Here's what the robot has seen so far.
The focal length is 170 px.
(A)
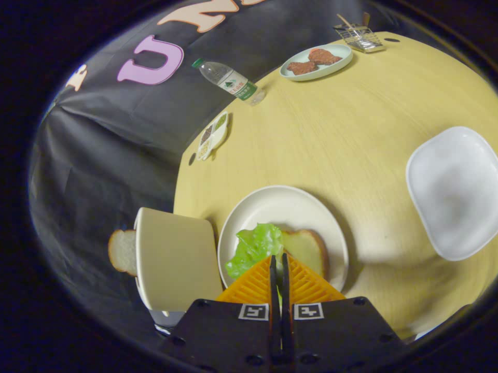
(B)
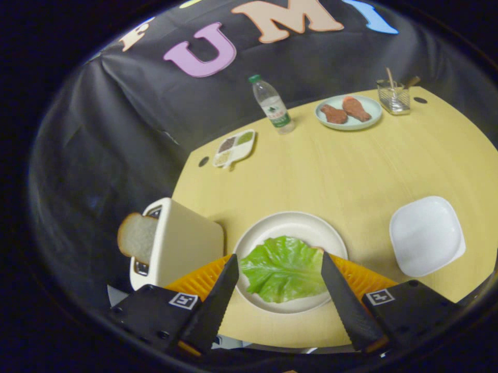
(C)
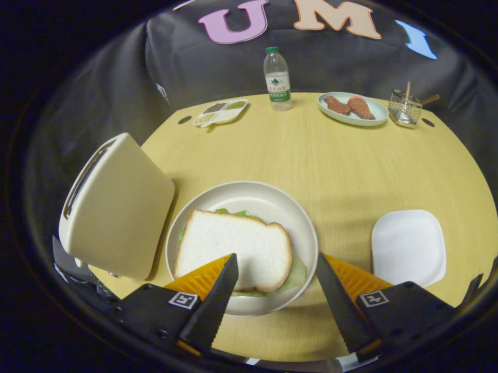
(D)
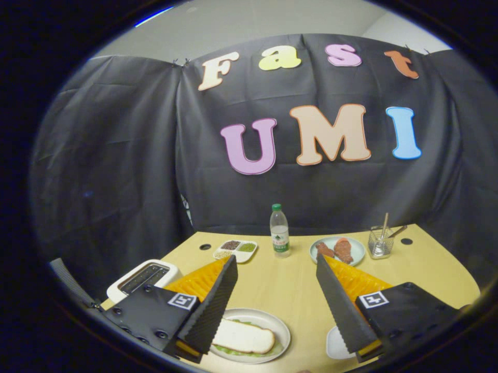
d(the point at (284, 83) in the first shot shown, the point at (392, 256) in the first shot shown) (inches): 20.3
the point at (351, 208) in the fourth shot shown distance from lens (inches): 29.1
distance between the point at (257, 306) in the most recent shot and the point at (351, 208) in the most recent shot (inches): 27.0
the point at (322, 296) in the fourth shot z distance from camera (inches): 13.4
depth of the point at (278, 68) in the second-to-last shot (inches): 13.2
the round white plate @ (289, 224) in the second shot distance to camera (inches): 12.0
